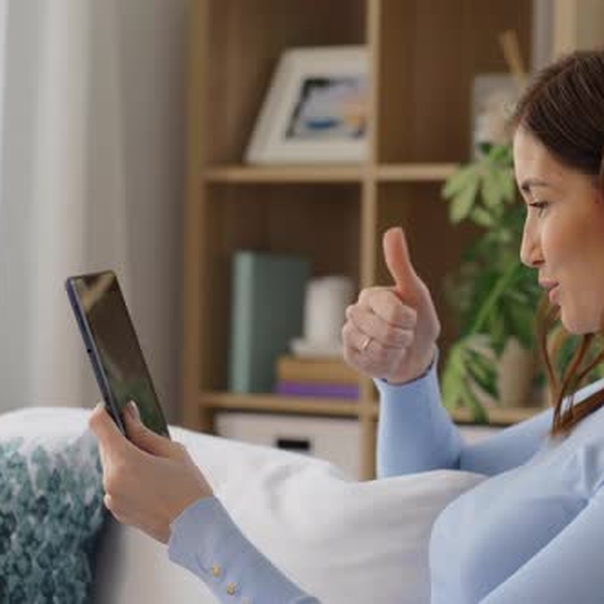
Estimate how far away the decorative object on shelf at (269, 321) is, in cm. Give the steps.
Edge pixels: (270, 252), (265, 392)
Actual size ≈ 28.0 cm
Size in pixels = sqrt((270 - 265)^2 + (392 - 252)^2) = 140 px
Focal length ≈ 1540 px
Distance from the camera = focal length * actual size / size in pixels = 1540 * 28.0 / 140 = 308.0 cm
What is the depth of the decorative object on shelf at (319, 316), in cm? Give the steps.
Edge pixels: (333, 275), (314, 356)
Actual size ≈ 16.6 cm
Size in pixels = sqrt((333 - 314)^2 + (356 - 275)^2) = 83 px
Distance from the camera = focal length * actual size / size in pixels = 1540 * 16.6 / 83 = 308.0 cm
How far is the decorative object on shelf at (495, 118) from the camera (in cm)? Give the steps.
Edge pixels: (480, 74), (480, 154)
Actual size ≈ 15.1 cm
Size in pixels = 154 - 74 = 80 px
Distance from the camera = focal length * actual size / size in pixels = 1540 * 15.1 / 80 = 290.7 cm
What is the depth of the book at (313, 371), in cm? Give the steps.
Edge pixels: (275, 369), (358, 373)
Actual size ≈ 16.1 cm
Size in pixels = sqrt((358 - 275)^2 + (373 - 369)^2) = 83 px
Distance from the camera = focal length * actual size / size in pixels = 1540 * 16.1 / 83 = 298.7 cm
